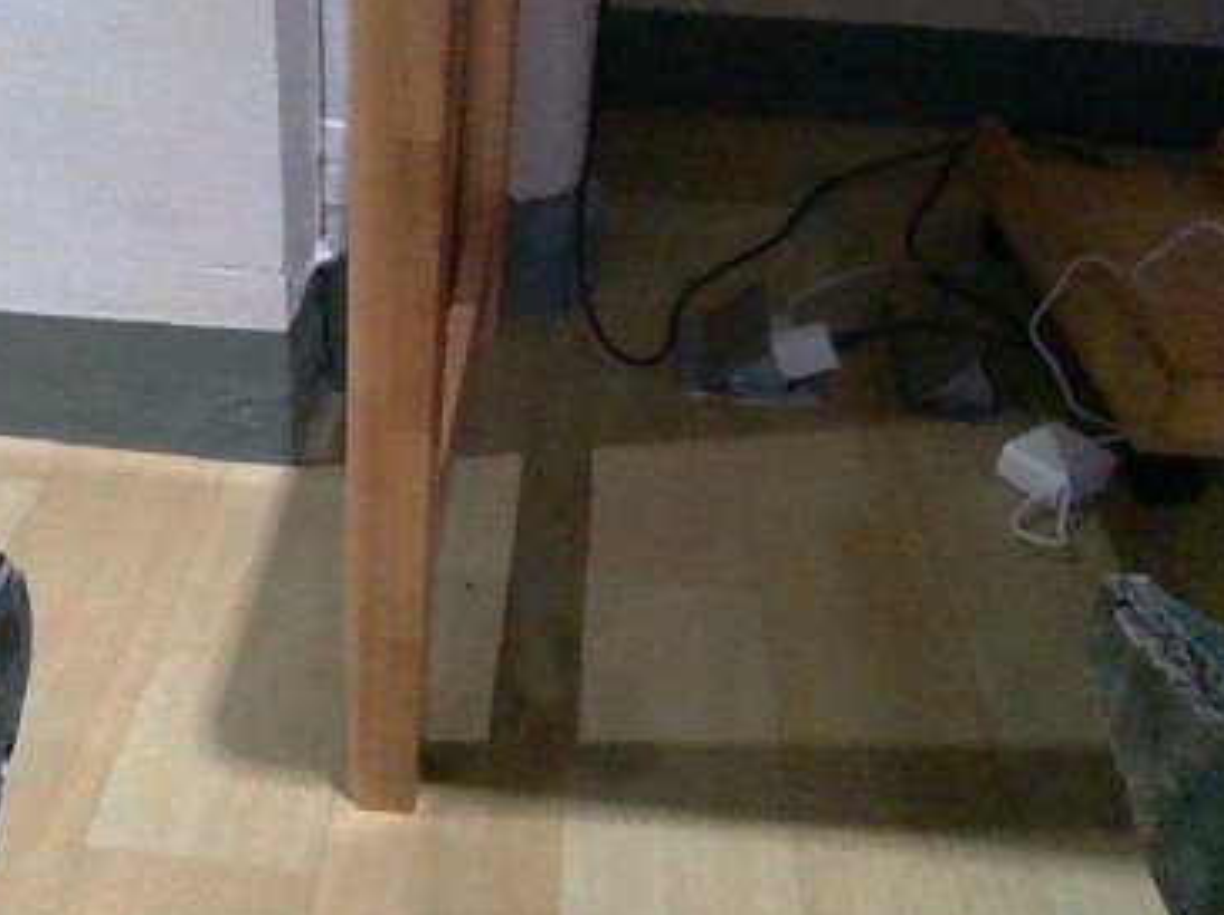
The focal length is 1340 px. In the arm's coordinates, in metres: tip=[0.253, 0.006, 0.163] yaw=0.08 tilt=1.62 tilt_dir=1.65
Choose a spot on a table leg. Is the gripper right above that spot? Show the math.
Table leg: pixel (400, 179)
Spot straight below the gripper: below the picture
Offset right in the picture ≈ -0.018 m
Offset up in the picture ≈ 0.384 m
Picture right, in the arm's axes = (cos(yaw), sin(yaw)) = (cos(0.08), sin(0.08)) = (0.997, 0.080)
Picture up, in the arm's axes = (-sin(yaw), cos(yaw)) = (-0.080, 0.997)
Move = offset right · picture right + offset up · picture up = -0.018 · (0.997, 0.080) + 0.384 · (-0.080, 0.997) = (-0.049, 0.381) m
Goal = tip + move = (0.253, 0.006) + (-0.049, 0.381) = (0.204, 0.387) m
Length of the move = √((-0.049)² + 0.381²) = 0.384 m
Lined up (within 0.02 m)? 0.384 ≥ 0.02, so no
